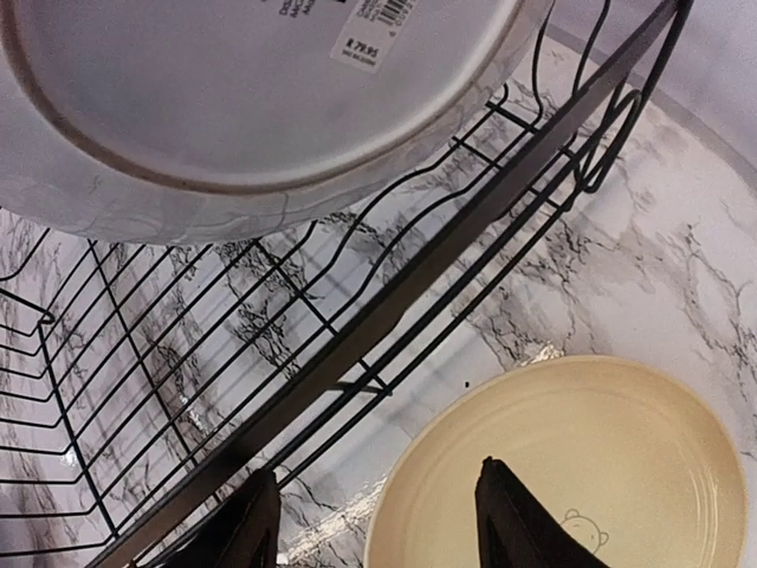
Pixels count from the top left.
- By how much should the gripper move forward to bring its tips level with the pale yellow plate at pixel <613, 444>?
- ~5.4 cm.
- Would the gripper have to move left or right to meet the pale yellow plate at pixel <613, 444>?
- Right.
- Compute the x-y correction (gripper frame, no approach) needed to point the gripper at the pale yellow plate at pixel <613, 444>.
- Right: 12.2 cm, then down: 6.3 cm.
